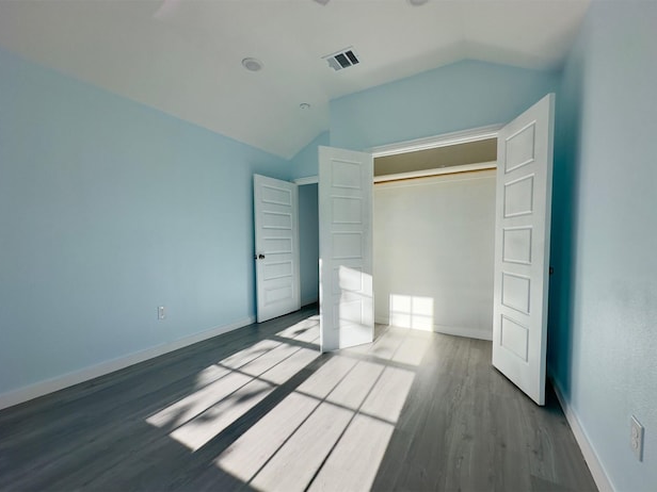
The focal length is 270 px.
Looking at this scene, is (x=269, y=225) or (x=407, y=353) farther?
(x=269, y=225)

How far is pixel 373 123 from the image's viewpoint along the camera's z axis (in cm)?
314

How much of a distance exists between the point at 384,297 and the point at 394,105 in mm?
2456

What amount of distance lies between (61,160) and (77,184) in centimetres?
21

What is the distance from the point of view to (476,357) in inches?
109

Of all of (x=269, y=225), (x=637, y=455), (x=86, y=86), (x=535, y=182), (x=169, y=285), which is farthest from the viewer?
(x=269, y=225)

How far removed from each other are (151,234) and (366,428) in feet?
8.98

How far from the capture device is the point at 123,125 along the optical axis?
2664 mm

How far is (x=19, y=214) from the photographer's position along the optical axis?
2.10 m

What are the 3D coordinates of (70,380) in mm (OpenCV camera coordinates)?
(-2173, 1141, 2345)

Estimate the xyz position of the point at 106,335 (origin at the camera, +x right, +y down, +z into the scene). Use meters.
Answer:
(-2.05, 0.83, 2.56)

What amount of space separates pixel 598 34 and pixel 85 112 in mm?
3739

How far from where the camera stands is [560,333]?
2071mm

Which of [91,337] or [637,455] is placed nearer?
[637,455]

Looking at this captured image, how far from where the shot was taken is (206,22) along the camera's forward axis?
229cm

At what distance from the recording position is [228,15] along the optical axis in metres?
2.22

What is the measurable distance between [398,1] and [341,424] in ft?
9.97

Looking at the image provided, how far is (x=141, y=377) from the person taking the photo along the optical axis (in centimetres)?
249

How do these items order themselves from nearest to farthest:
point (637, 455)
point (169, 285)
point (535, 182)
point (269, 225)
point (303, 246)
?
point (637, 455) → point (535, 182) → point (169, 285) → point (269, 225) → point (303, 246)

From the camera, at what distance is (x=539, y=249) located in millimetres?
1936

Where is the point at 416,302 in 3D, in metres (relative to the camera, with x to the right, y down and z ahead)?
(1.19, 0.77, 3.63)

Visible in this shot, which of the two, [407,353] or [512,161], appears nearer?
[512,161]

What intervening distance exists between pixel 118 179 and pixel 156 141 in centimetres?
58
